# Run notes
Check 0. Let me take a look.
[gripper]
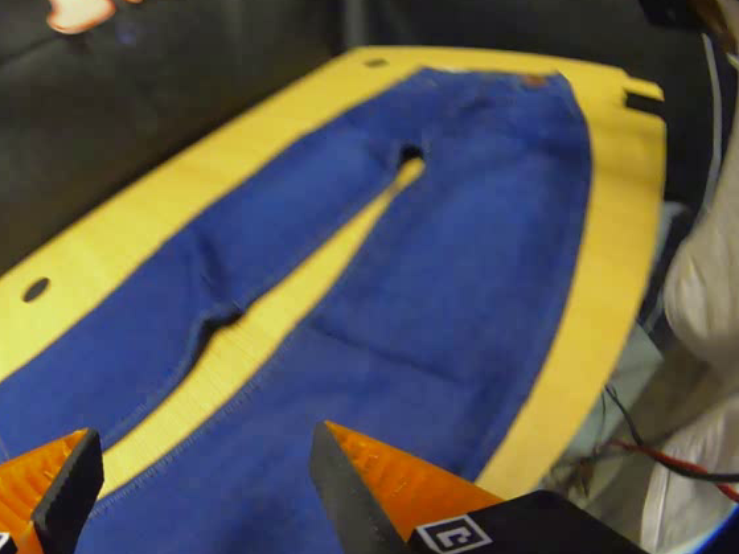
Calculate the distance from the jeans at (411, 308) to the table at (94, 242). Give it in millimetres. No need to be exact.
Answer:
483
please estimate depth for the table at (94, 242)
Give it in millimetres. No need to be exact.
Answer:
526
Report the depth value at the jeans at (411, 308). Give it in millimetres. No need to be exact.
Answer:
338
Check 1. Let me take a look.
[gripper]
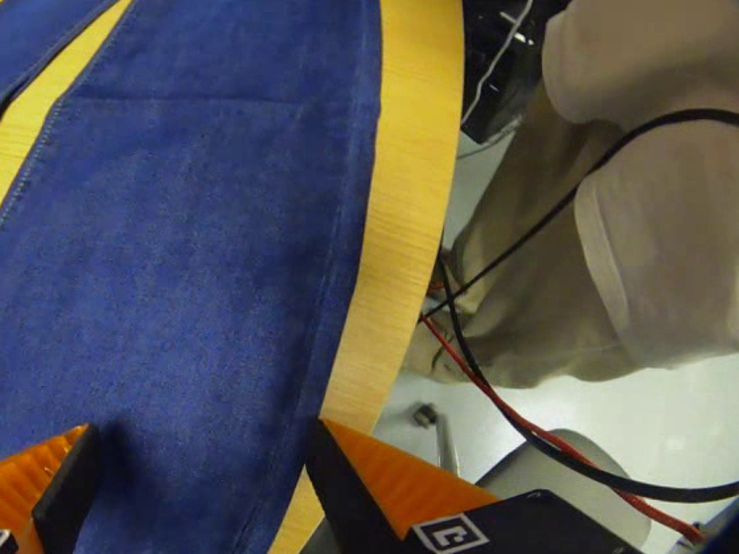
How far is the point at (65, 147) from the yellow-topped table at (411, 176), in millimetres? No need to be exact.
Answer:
191
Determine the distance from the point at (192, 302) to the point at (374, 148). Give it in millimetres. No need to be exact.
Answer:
126
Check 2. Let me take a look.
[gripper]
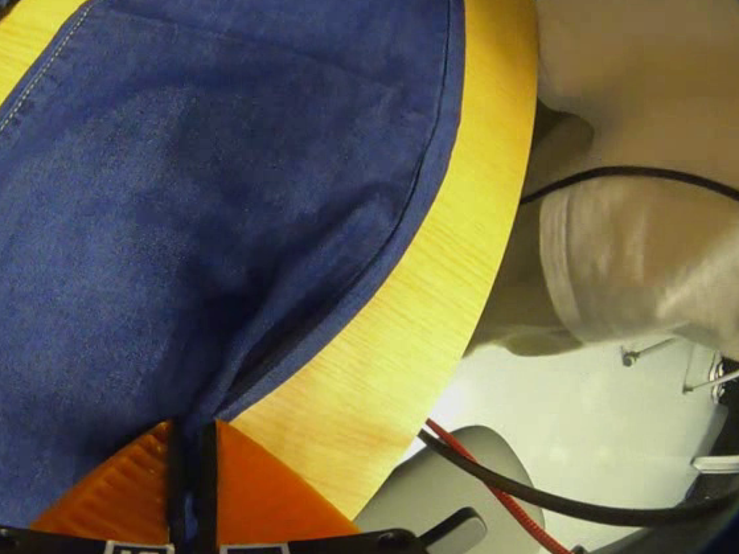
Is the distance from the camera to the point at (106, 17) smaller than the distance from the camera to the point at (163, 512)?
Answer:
no
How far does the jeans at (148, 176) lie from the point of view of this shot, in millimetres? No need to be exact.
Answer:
131
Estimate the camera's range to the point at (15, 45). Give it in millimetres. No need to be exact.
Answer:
122
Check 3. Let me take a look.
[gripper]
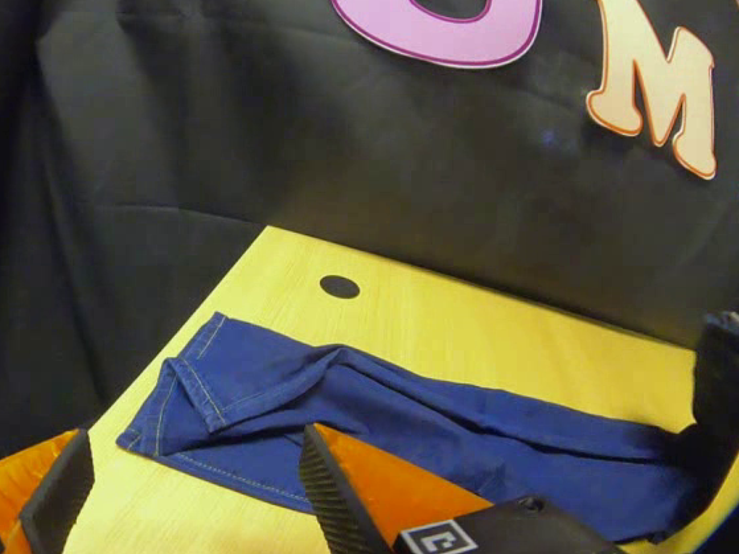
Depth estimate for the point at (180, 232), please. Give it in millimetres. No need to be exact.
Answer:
623
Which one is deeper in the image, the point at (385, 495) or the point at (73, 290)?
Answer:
point at (73, 290)
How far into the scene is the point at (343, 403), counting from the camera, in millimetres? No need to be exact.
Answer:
350
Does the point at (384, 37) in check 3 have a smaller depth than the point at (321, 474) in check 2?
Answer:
no
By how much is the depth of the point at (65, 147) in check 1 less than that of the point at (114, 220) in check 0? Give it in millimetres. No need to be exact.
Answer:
388
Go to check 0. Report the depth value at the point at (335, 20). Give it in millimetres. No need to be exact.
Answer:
824
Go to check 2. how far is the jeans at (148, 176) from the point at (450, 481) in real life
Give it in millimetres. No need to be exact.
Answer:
514
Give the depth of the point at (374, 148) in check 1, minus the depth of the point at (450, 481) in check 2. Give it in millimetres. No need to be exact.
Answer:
-265
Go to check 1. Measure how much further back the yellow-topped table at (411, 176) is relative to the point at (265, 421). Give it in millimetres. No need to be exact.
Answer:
60
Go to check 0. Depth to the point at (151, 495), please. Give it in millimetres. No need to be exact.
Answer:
235
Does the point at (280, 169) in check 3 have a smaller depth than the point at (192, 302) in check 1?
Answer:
no
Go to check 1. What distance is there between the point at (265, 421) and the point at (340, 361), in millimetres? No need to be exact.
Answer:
42
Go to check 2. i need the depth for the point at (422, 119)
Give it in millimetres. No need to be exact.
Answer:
178
